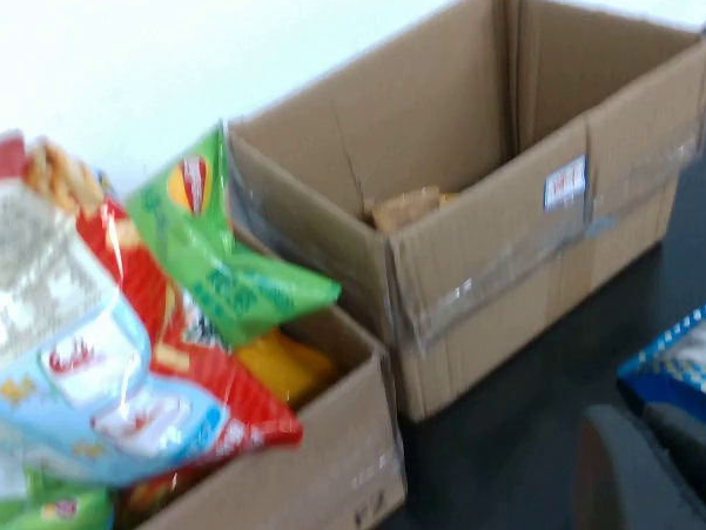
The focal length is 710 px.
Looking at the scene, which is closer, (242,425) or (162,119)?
(242,425)

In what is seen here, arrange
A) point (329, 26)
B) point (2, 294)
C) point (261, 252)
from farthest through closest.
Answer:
point (329, 26) → point (261, 252) → point (2, 294)

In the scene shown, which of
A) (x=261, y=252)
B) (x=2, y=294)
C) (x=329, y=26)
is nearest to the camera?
(x=2, y=294)

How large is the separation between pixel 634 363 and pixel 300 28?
1.168ft

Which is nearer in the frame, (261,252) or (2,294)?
(2,294)

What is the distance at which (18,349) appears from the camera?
287mm

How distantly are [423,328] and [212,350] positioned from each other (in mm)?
148

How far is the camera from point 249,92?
568 mm

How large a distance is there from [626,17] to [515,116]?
15.9 cm

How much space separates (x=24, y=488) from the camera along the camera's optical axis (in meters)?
0.35

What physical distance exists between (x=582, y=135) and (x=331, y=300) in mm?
186

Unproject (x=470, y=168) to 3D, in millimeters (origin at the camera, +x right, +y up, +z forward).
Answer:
(112, 92, 678)

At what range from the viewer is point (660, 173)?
52.1cm

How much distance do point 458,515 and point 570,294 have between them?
0.645 ft

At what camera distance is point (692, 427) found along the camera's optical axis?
0.10 m

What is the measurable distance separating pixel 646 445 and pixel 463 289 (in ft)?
1.13

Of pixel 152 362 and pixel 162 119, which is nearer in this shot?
pixel 152 362

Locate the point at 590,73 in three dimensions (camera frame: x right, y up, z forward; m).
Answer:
(0.186, 0.150, 0.564)

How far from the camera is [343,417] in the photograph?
35.8 centimetres

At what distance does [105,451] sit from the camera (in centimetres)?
30.5

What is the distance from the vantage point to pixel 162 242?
36.2 cm

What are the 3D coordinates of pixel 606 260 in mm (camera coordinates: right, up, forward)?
(196, 4, 551)

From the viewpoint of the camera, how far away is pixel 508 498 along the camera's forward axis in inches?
17.53
